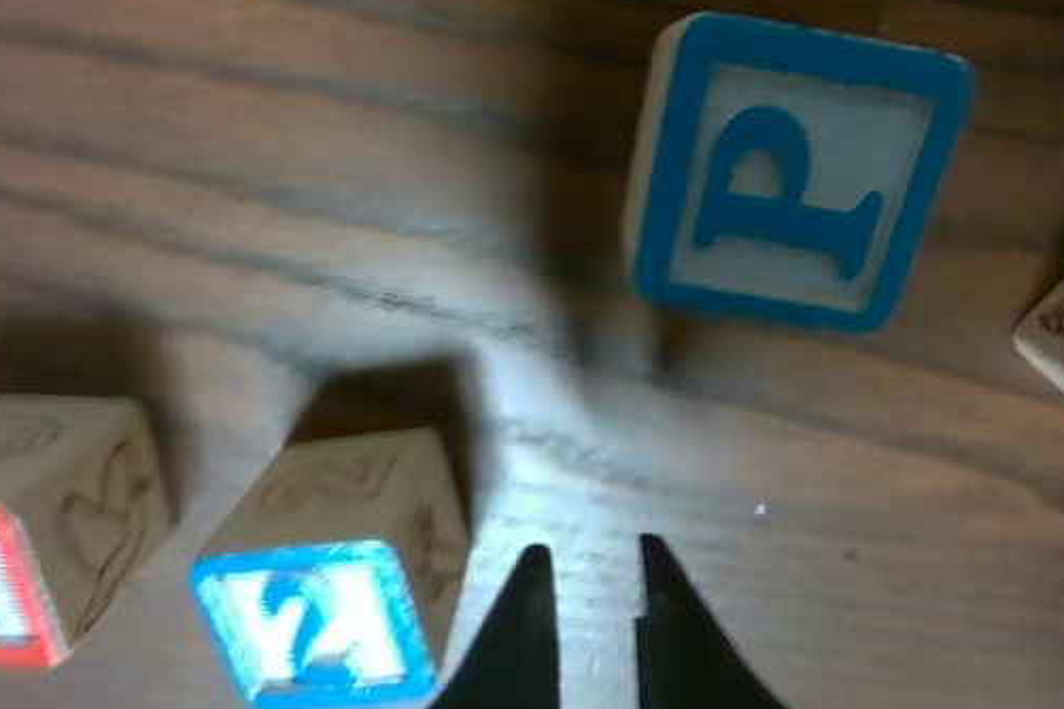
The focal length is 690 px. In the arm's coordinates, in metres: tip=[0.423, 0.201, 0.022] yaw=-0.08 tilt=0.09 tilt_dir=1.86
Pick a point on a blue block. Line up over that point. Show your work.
Blue block: at (309, 606)
Where the gripper would land: (582, 492)
Error right in the image: about -0.037 m
Error up in the image: about -0.001 m
Image right, in the arm's axes = (cos(yaw), sin(yaw)) = (cos(-0.08), sin(-0.08)) = (0.997, -0.080)
Image up, in the arm's axes = (-sin(yaw), cos(yaw)) = (0.080, 0.997)
Move = error right * image right + error up * image up = -0.037 * (0.997, -0.080) + (-0.001) * (0.080, 0.997) = (-0.037, 0.002) m
New position = tip + move = (0.423, 0.201) + (-0.037, 0.002) = (0.386, 0.203) m
Length of the move = sqrt((-0.037)^2 + 0.002^2) = 0.037 m
Lined up to begin with (within 0.02 m)? 0.037 >= 0.02, so no
